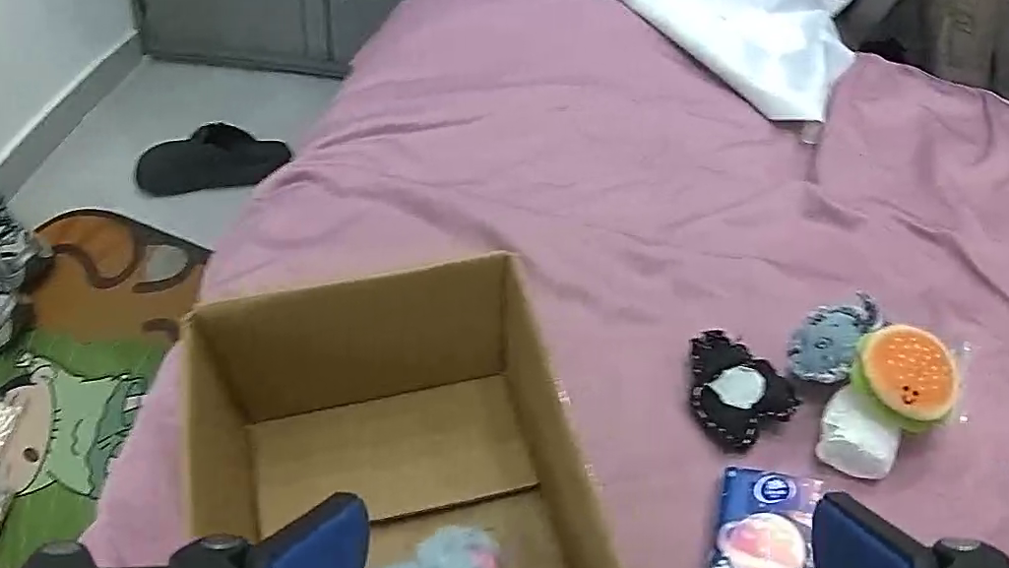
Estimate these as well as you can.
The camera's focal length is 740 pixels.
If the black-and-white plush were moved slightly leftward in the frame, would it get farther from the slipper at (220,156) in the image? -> no
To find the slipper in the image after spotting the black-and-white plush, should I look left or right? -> left
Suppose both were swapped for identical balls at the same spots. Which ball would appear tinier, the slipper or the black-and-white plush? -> the slipper
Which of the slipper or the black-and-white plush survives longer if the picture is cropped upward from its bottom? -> the slipper
